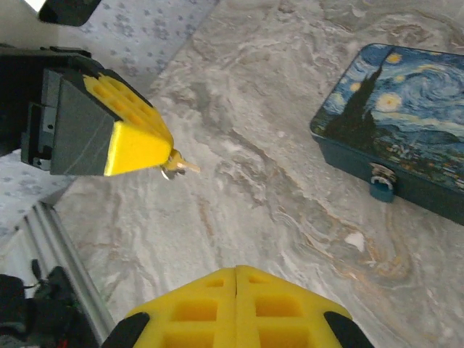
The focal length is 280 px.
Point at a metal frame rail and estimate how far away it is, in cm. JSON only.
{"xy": [61, 243], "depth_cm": 54.1}
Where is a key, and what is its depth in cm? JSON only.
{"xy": [177, 167], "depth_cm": 19.0}
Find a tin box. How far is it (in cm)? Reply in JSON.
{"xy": [406, 123], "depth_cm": 26.0}
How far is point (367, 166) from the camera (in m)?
0.28
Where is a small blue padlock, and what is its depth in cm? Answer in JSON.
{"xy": [381, 185], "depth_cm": 29.1}
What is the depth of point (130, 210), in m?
0.49
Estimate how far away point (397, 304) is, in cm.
26.7
